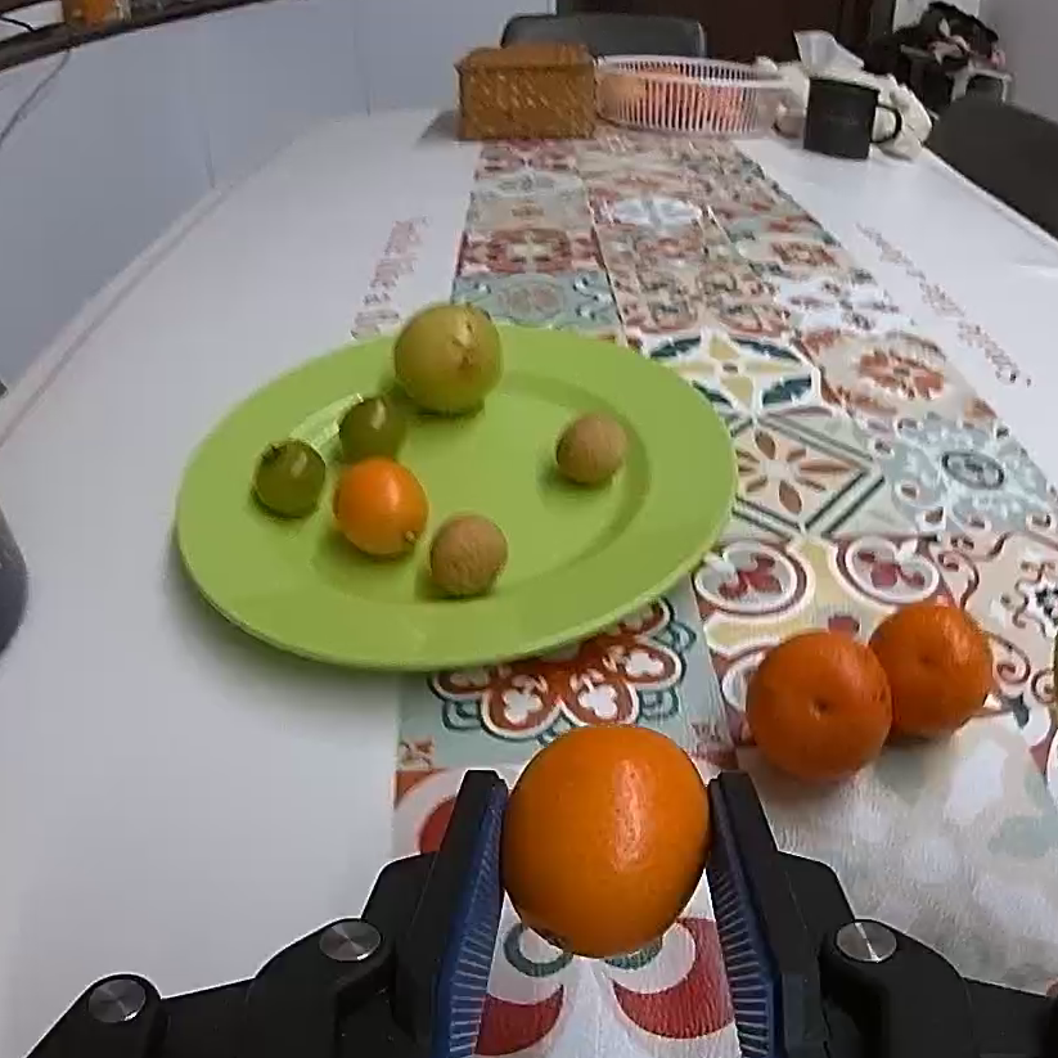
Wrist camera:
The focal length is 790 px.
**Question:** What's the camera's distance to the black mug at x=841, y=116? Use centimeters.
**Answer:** 77.9

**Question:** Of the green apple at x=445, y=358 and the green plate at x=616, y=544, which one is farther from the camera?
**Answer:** green apple

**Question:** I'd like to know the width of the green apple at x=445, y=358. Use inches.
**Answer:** 1.9

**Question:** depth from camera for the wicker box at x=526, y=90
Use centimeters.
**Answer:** 75.8

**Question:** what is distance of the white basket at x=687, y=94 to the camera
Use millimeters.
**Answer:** 805

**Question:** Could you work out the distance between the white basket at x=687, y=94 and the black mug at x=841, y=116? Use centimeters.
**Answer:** 18.5

